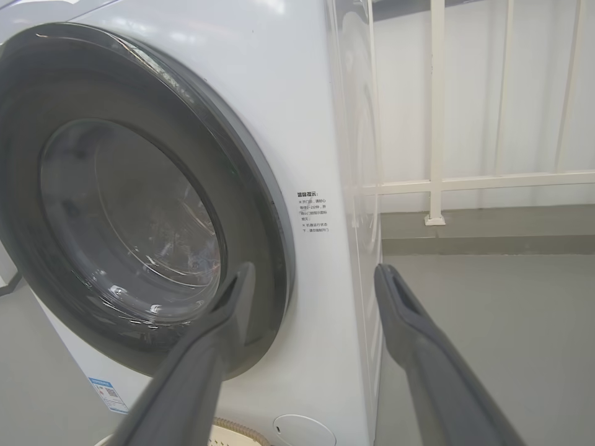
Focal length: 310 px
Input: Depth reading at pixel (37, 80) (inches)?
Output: about 12.5 inches
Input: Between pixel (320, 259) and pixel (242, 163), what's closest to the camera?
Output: pixel (242, 163)
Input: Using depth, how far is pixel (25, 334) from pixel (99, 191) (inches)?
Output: about 36.1 inches
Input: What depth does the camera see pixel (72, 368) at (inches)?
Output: about 32.3 inches
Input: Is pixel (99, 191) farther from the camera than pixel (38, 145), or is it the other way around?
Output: pixel (99, 191)
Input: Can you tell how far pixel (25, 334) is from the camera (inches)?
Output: about 39.9 inches
